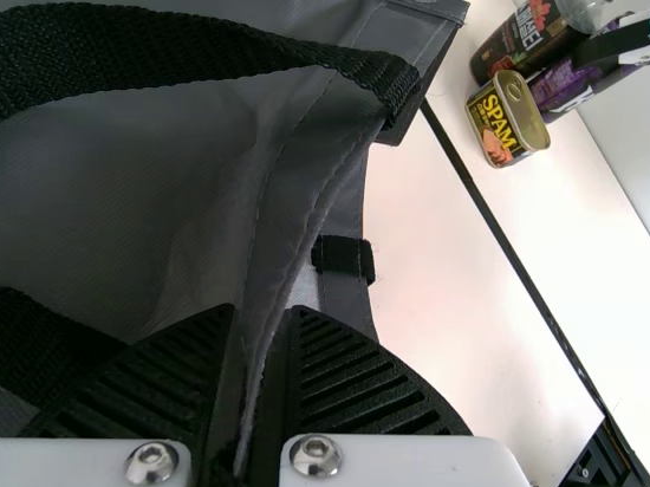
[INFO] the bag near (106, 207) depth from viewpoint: 8.0 inches
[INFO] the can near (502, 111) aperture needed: 2.5 inches
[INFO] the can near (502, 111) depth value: 18.2 inches
